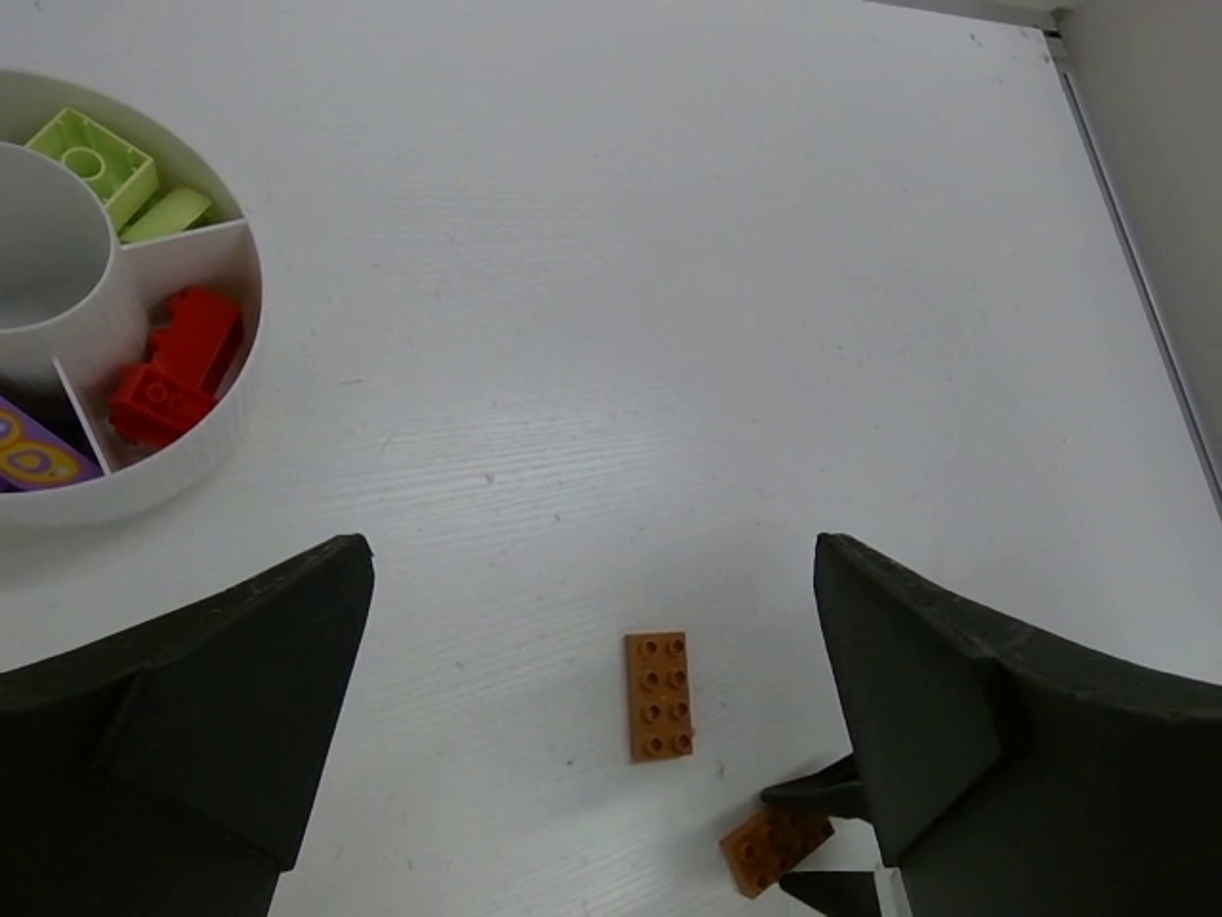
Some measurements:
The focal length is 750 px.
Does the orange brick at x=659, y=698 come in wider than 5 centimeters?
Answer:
No
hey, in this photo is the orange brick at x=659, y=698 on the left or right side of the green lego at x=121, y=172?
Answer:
Right
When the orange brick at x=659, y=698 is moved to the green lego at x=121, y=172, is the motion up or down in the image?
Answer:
Up
